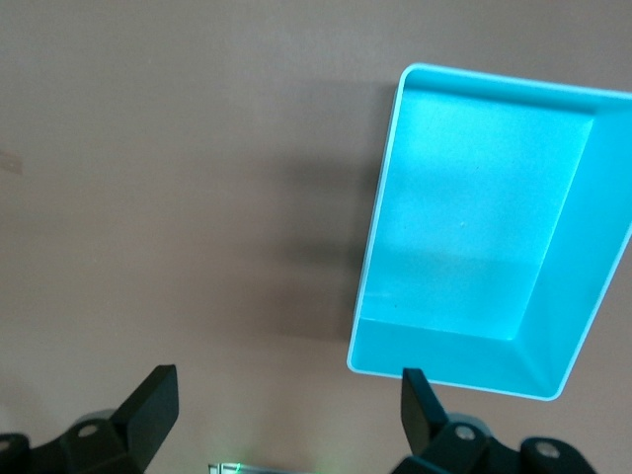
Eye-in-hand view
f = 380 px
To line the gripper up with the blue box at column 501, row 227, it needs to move 23.8 cm right.
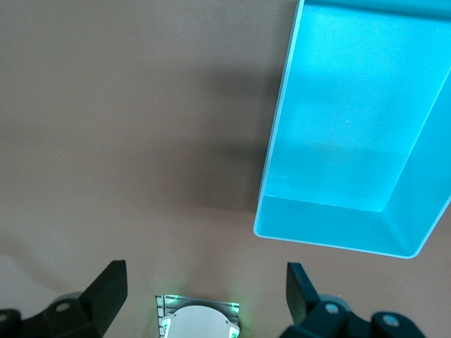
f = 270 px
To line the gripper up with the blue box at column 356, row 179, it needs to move 23.0 cm right.
